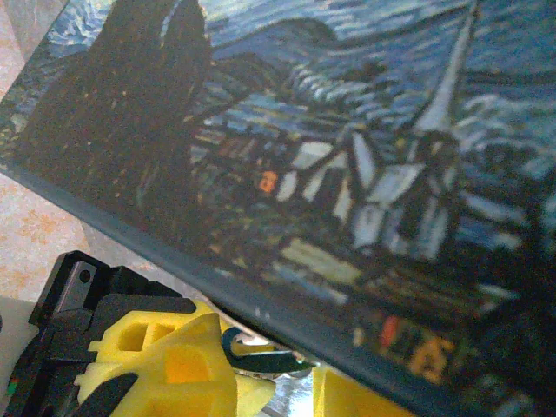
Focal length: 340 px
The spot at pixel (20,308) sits 14.0 cm from the camera.
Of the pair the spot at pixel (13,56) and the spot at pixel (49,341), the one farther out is the spot at pixel (13,56).
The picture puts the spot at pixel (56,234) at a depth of 58.1 cm.
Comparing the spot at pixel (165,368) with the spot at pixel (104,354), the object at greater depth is the spot at pixel (104,354).
